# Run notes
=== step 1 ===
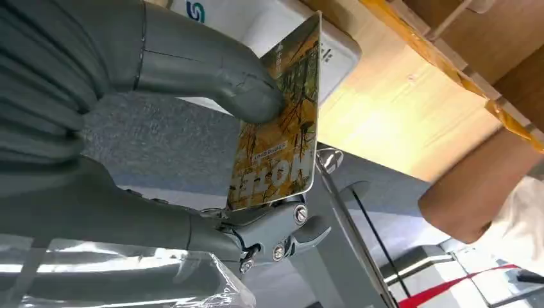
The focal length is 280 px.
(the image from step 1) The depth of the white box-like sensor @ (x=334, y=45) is 19.3 centimeters.
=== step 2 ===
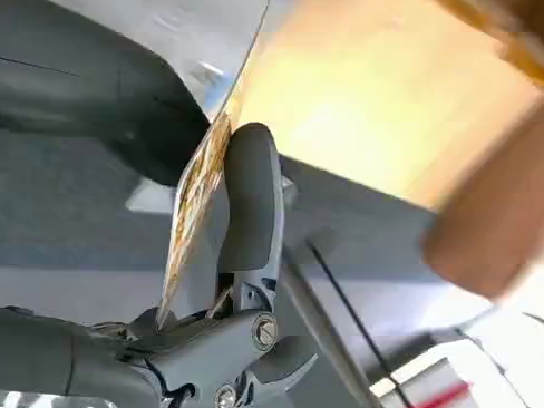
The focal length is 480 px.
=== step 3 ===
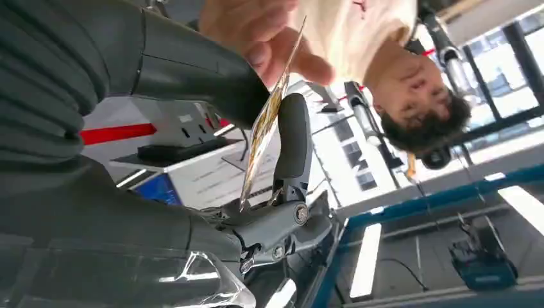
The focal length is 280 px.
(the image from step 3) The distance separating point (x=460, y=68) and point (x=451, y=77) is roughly 6.9 centimeters.
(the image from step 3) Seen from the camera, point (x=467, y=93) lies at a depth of 156.7 centimeters.
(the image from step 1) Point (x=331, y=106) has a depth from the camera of 27.9 centimeters.
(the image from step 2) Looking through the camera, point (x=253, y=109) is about 31.2 centimeters away.
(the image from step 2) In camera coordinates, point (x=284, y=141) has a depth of 34.9 centimeters.
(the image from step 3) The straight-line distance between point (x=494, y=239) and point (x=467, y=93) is 88.9 centimeters.
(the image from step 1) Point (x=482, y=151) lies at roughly 45.3 centimeters from the camera.
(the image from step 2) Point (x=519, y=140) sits 52.5 centimeters from the camera.
